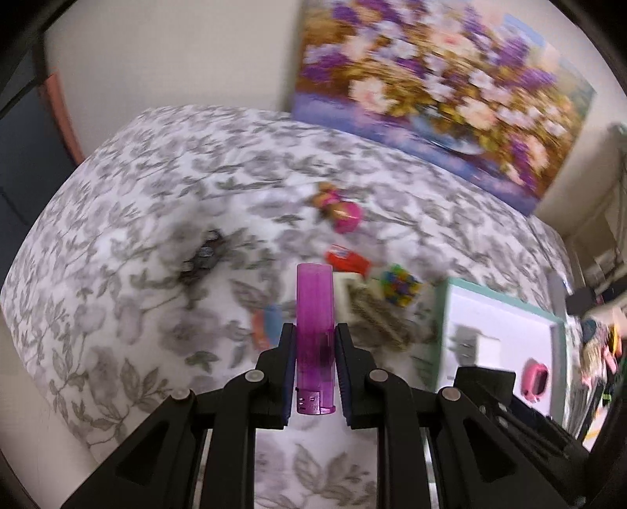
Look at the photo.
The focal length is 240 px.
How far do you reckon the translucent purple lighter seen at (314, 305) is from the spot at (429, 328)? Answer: 19.3 cm
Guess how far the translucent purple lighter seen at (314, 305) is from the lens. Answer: 11.9 cm
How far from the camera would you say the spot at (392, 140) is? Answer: 40.6 cm
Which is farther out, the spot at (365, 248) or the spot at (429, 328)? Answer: The spot at (365, 248)
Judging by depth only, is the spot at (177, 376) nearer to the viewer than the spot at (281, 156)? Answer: Yes
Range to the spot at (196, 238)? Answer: 27.6 cm
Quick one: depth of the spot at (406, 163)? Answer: 39.4 cm
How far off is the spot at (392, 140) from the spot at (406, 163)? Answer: 5.9 cm
